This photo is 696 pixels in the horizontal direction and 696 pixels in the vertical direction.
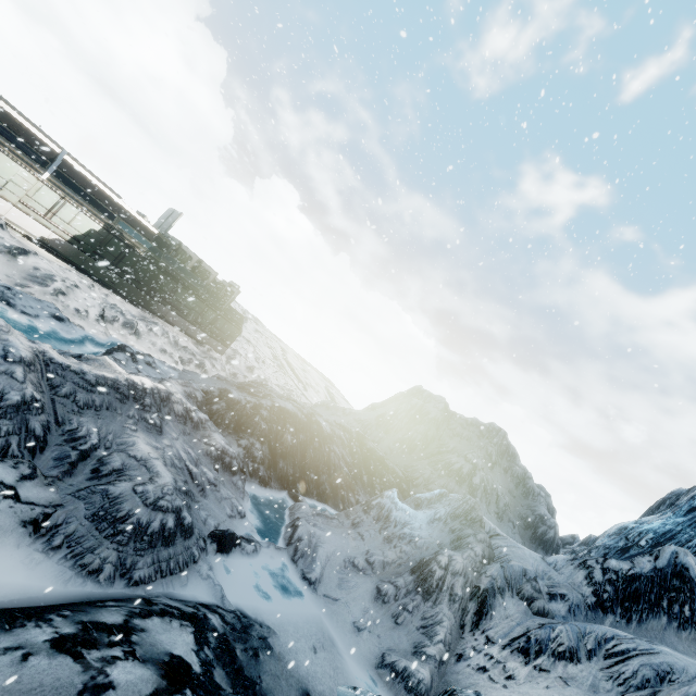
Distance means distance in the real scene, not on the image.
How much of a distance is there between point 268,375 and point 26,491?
31120 mm

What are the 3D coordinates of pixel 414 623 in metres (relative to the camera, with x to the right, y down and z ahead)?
(1.84, 7.58, 9.57)

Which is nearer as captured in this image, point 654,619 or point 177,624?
point 177,624

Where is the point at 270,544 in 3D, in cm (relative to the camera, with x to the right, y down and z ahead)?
(-228, 577, 1023)

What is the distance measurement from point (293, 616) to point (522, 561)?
7.53m

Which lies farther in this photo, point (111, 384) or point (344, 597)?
point (344, 597)

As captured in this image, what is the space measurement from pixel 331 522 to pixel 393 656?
187 inches

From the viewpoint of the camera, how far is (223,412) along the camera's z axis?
49.6 ft

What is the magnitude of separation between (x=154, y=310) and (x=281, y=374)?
1968cm

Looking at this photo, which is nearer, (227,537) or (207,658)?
(207,658)

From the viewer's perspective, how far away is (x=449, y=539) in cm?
1212

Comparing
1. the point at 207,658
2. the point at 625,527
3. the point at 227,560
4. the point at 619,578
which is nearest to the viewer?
the point at 207,658

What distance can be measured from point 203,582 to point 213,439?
5.29 m

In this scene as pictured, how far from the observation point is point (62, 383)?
773 cm

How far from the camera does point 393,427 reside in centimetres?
3459

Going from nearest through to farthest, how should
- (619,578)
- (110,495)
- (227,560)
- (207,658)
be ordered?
(207,658) → (110,495) → (227,560) → (619,578)

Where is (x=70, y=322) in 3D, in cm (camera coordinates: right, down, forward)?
(-1166, -107, 1460)

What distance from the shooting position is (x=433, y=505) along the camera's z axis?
1473 cm

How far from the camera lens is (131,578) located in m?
5.95

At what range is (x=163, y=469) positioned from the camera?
8156 millimetres

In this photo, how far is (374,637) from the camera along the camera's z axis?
9188 millimetres

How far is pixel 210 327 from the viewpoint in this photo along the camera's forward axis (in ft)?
85.1

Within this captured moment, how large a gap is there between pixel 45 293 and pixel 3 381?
35.3 ft
